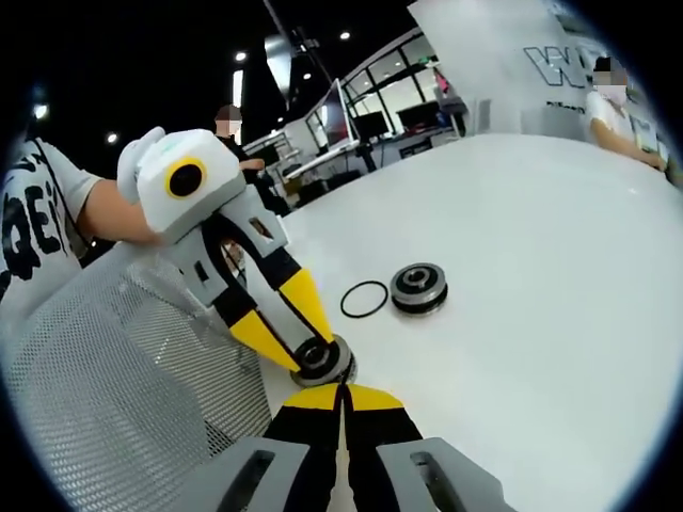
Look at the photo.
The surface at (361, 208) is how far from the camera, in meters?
About 0.390 meters.

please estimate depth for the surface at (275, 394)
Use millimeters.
145 millimeters or so.

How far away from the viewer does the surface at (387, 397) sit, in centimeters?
Close to 8.7 centimeters.

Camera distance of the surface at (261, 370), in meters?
Around 0.169 meters.

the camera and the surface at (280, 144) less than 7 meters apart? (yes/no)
Yes

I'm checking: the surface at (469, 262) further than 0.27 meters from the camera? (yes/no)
No

